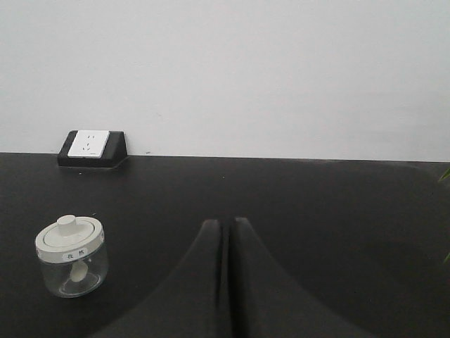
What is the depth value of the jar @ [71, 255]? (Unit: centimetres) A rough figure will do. The jar @ [71, 255] sits about 42 centimetres away.
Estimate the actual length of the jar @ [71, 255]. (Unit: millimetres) Roughly 107 millimetres at its longest.
